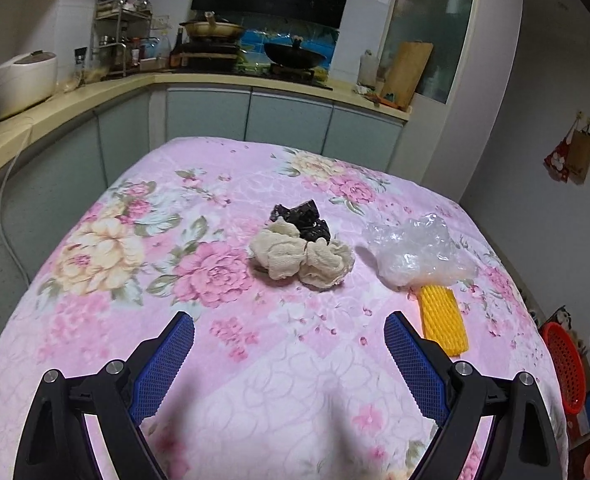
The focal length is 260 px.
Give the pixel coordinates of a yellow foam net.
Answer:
(442, 317)

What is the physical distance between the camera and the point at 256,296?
21.3 cm

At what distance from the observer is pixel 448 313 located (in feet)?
0.718

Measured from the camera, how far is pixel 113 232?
0.223 metres

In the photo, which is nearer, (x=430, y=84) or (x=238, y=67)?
(x=430, y=84)

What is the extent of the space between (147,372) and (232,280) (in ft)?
0.507

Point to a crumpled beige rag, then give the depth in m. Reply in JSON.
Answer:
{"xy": [300, 257], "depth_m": 0.215}

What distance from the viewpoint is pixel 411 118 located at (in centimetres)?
104.3

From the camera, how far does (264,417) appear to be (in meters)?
0.136

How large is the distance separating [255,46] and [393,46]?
2.719ft

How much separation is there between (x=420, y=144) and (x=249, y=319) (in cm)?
111.8

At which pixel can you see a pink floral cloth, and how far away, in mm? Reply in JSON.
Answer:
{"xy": [121, 262], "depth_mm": 202}

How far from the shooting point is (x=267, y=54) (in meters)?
1.014

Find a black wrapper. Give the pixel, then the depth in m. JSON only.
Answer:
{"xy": [302, 218], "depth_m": 0.250}

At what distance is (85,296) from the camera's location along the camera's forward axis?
16.3 centimetres

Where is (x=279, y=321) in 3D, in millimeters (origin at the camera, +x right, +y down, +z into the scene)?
(-12, 66, 199)

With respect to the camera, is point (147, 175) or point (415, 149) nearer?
point (147, 175)

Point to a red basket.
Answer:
(565,367)

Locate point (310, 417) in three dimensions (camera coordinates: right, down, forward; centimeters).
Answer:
(1.1, 11.9, 14.2)

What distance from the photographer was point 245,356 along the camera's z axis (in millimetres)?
168

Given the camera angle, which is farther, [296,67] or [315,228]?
[296,67]

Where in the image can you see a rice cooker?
(24, 80)

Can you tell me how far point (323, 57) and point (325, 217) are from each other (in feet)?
3.698
